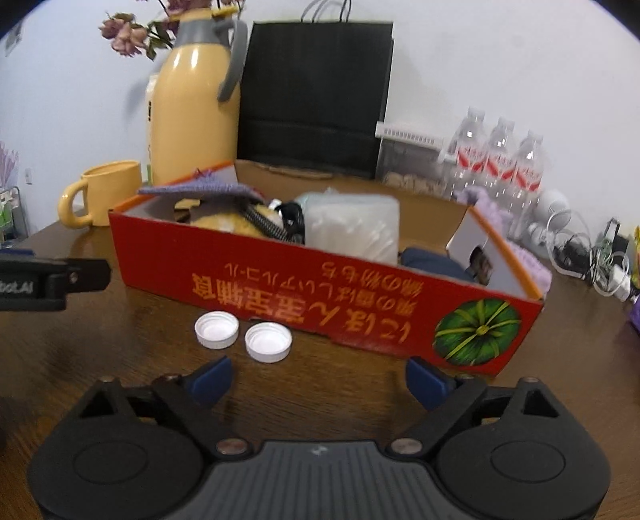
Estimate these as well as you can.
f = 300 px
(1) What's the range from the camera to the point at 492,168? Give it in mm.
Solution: roughly 434 mm
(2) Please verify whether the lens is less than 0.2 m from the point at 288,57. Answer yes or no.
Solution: no
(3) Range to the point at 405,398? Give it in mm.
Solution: roughly 170 mm
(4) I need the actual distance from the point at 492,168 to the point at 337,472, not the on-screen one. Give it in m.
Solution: roughly 0.550 m
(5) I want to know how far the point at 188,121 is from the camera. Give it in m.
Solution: roughly 0.324 m
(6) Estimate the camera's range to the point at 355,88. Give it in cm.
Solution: roughly 38.0 cm
